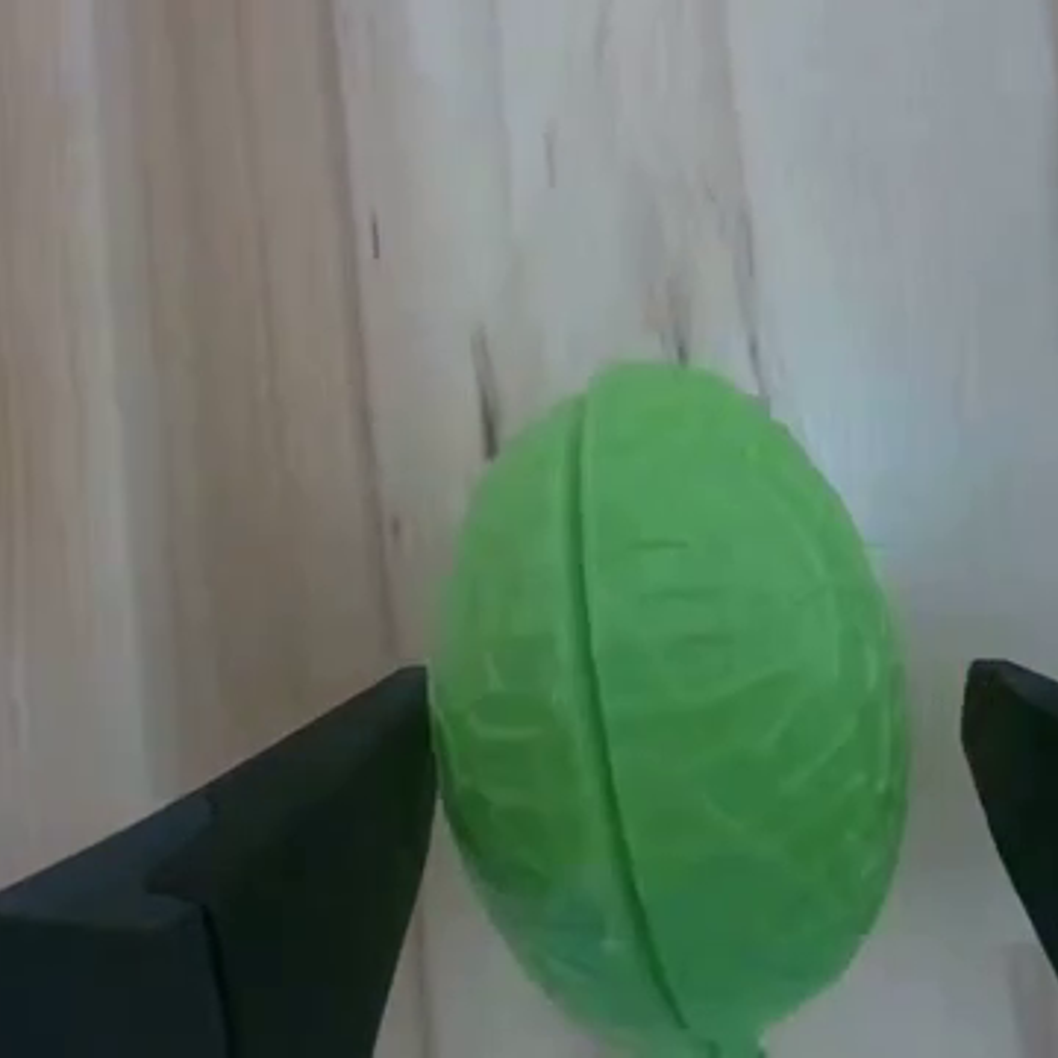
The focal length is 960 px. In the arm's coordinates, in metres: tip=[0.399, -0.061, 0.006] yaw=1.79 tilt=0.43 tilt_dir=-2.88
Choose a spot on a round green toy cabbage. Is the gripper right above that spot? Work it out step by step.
Round green toy cabbage: pixel (671, 692)
Going straight down, the gripper lands at: (706, 698)
Offset right in the image ~ -0.005 m
Offset up in the image ~ 0.003 m
Image right, in the arm's axes = (cos(yaw), sin(yaw)) = (cos(1.79), sin(1.79)) = (-0.217, 0.976)
Image up, in the arm's axes = (-sin(yaw), cos(yaw)) = (-0.976, -0.217)
Move = offset right * image right + offset up * image up = -0.005 * (-0.217, 0.976) + 0.003 * (-0.976, -0.217) = (-0.002, -0.006) m
Goal = tip + move = (0.399, -0.061) + (-0.002, -0.006) = (0.397, -0.067) m
Length of the move = sqrt((-0.002)**2 + (-0.006)**2) = 0.006 m
Lined up (within 0.02 m)? 0.006 < 0.02, so yes
